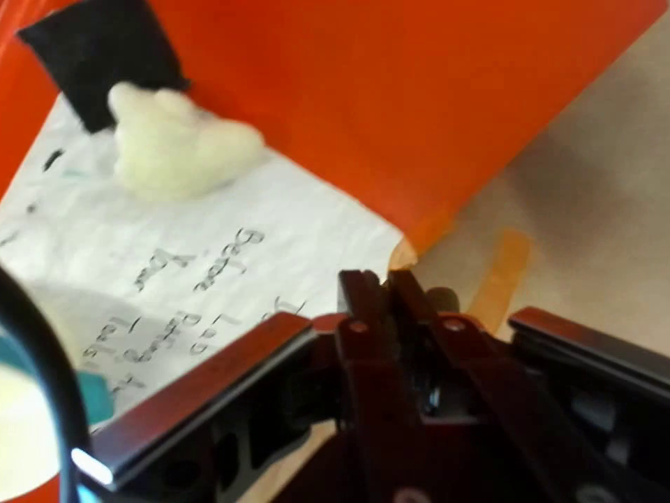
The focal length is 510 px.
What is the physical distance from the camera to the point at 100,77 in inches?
8.08

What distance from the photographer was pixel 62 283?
26.1 cm

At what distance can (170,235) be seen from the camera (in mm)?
264

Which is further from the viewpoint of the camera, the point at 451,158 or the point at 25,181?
the point at 451,158

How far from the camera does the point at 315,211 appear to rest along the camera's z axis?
0.28 metres

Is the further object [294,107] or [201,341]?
[201,341]

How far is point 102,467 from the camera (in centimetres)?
7.8

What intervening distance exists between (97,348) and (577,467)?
0.908 feet

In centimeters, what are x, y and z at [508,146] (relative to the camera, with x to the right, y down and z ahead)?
(9.7, -5.9, 29.9)

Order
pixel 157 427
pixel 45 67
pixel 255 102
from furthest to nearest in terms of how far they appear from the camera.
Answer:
1. pixel 255 102
2. pixel 45 67
3. pixel 157 427

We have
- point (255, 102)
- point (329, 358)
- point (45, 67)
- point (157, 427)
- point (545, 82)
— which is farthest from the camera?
point (545, 82)

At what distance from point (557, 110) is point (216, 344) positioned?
0.24m

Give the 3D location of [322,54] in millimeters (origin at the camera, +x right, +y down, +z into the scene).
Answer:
(-6, -90, 234)

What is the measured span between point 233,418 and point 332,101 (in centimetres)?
18.6

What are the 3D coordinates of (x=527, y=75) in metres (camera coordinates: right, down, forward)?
(0.099, -0.091, 0.274)

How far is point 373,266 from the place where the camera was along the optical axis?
322 millimetres

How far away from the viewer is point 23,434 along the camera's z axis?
0.28 m

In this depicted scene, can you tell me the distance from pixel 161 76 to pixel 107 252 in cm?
10.0

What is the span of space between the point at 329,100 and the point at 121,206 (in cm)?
11.5

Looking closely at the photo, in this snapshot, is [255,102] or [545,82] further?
[545,82]

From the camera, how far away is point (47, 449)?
0.28m

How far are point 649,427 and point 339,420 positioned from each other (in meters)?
0.06

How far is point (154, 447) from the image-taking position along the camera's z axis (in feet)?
0.28
